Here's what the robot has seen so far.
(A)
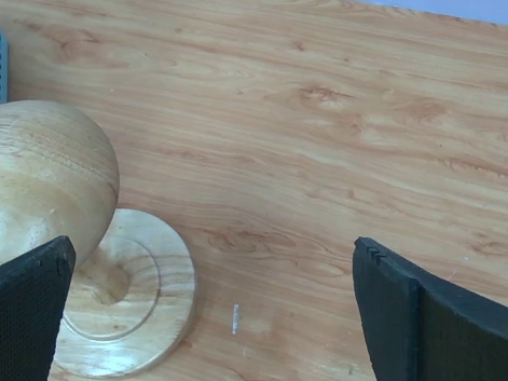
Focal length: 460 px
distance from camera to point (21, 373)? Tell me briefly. Roughly 109 mm.
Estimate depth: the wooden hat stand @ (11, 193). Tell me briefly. About 217 mm.
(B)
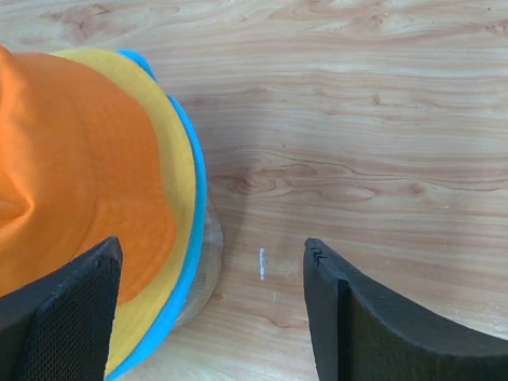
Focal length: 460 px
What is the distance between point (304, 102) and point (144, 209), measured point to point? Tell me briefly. Roughly 215 mm in a straight line.
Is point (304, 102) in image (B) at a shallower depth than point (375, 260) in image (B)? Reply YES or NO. NO
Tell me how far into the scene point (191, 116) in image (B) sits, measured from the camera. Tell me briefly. 464 mm from the camera.
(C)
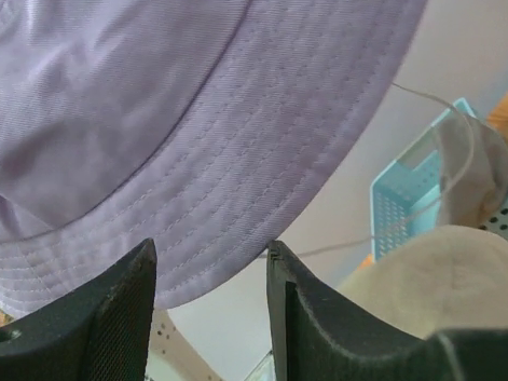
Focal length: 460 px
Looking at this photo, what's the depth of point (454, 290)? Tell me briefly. About 201 mm from the camera.
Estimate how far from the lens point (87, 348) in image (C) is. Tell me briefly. Maybe 75 mm.
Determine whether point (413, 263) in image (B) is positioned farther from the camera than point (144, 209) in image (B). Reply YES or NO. YES
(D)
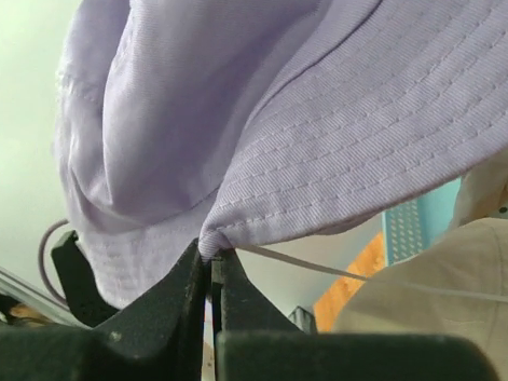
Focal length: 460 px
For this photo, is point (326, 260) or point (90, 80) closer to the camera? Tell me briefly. It's point (90, 80).
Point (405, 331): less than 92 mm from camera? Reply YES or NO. NO
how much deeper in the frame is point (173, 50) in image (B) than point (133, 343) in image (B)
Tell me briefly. 222 mm behind.
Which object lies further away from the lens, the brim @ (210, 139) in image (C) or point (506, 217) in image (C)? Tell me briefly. Point (506, 217) in image (C) is deeper.
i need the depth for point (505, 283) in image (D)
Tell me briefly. Maybe 180 mm.
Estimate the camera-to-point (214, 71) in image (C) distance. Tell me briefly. About 161 mm.
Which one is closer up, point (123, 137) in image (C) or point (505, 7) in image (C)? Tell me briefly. Point (123, 137) in image (C), I think.
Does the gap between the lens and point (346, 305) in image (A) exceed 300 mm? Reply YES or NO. YES
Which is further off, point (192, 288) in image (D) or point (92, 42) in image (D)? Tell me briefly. Point (92, 42) in image (D) is deeper.
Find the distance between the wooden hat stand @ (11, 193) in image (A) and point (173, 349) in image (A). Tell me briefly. Somewhere around 236 mm.
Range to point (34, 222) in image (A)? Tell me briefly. Depth: 216 mm.
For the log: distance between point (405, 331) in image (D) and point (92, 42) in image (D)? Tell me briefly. Best guess: 180 mm.
